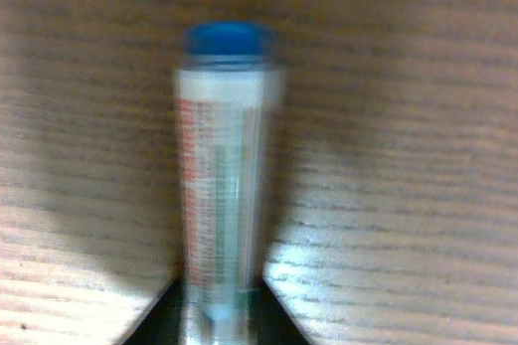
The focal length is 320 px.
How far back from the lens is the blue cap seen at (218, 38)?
6.4 cm
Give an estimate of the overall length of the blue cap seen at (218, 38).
1.8 cm
